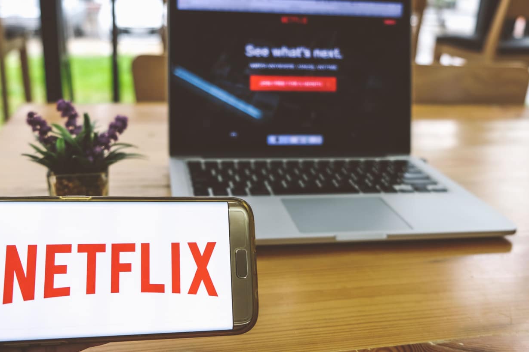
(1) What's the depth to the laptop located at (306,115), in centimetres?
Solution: 62.7cm
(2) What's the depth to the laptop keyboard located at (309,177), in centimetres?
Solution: 56.3cm
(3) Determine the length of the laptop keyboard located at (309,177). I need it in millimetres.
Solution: 246mm
